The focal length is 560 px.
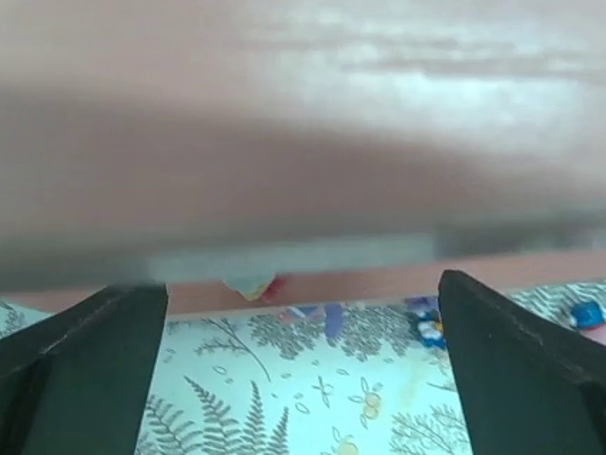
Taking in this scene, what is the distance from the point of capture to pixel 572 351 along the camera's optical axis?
90 mm

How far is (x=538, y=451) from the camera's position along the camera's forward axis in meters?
0.088

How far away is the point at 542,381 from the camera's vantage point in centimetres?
8.6

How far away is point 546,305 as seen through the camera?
0.410 metres

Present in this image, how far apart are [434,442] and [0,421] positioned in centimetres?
35.5

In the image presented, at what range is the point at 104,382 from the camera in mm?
107

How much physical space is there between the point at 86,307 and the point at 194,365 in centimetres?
26.4

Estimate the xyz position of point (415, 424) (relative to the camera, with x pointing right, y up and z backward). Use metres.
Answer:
(0.076, -0.133, -0.380)

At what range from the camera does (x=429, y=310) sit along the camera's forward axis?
0.383 m

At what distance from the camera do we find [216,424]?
0.360m

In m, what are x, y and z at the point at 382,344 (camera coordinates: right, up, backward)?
(0.055, -0.080, -0.386)

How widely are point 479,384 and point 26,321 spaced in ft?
1.044

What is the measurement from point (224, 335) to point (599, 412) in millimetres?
318

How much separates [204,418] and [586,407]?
1.051 ft

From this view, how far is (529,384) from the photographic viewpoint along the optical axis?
3.59 inches

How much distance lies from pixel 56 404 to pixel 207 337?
28.6cm

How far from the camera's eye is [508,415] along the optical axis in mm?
100

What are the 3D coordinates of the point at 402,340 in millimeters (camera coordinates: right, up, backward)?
(69, -78, -389)
